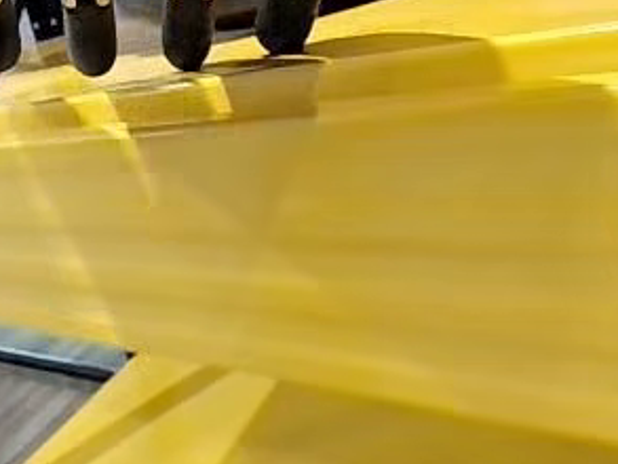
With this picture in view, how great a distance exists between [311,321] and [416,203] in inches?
1.41

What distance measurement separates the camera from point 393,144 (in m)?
0.113

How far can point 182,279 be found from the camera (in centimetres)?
15.2

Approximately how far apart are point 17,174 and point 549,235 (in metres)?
0.127

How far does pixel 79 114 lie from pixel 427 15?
3.76 inches

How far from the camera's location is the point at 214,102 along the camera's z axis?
0.409 feet

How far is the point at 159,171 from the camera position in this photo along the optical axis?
0.138 meters

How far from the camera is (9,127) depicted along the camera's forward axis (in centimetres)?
16.1

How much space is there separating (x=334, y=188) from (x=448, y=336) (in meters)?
0.032

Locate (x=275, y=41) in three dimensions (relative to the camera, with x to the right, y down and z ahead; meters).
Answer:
(-0.008, -0.048, 0.166)

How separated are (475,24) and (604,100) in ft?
0.205

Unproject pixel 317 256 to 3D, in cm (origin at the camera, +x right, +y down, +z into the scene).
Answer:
(0.1, 0.5, 13.2)

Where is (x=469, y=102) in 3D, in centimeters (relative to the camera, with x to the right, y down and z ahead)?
(2.3, -2.0, 10.6)

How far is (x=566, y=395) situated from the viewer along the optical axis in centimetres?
11.9

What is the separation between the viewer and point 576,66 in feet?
0.333

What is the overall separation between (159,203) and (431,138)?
62 millimetres

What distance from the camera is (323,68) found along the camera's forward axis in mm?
115

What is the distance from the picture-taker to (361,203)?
0.397 feet
